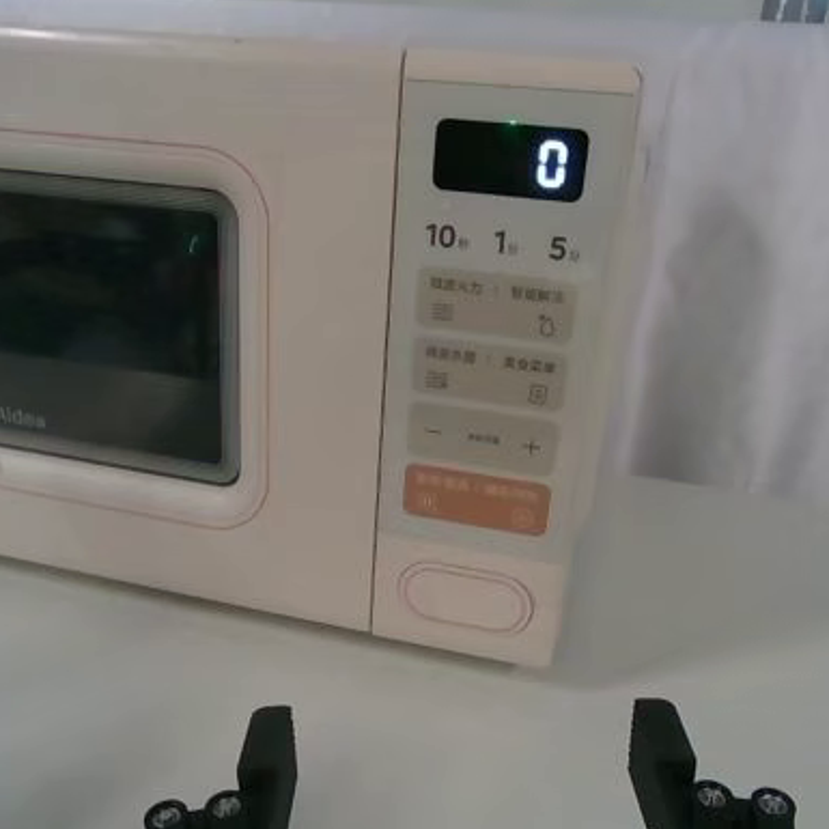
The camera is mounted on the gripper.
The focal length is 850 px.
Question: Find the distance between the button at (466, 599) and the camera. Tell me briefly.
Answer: From the lens, the button at (466, 599) is about 35.8 centimetres away.

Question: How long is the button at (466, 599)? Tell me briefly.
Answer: Judging from the image, the button at (466, 599) is about 5.7 centimetres long.

